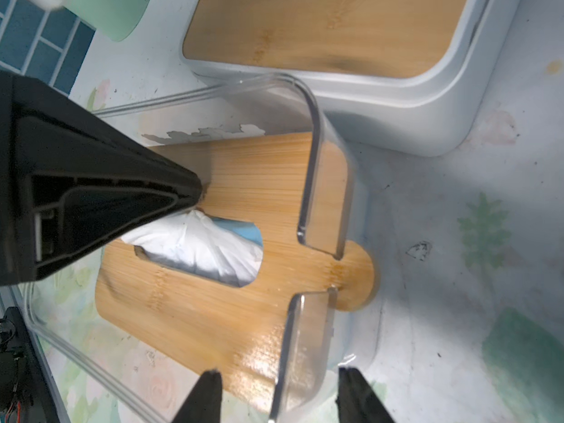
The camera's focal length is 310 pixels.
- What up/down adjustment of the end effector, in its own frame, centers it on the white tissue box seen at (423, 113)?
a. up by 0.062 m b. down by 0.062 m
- a. up by 0.062 m
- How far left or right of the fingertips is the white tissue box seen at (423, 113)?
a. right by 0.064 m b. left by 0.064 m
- a. right by 0.064 m
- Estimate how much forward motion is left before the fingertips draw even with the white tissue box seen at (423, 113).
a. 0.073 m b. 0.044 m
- a. 0.073 m
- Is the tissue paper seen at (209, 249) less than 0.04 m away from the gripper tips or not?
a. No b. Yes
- a. No
